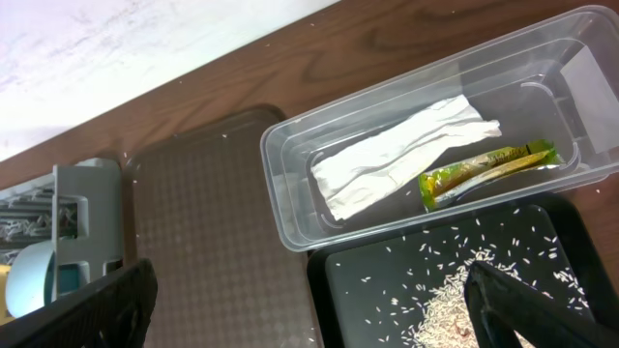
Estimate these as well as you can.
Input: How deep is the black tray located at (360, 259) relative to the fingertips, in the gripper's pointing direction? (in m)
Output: 0.227 m.
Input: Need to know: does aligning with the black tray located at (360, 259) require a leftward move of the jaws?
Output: No.
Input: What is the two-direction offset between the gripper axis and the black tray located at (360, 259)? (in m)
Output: Right: 0.063 m / down: 0.180 m.
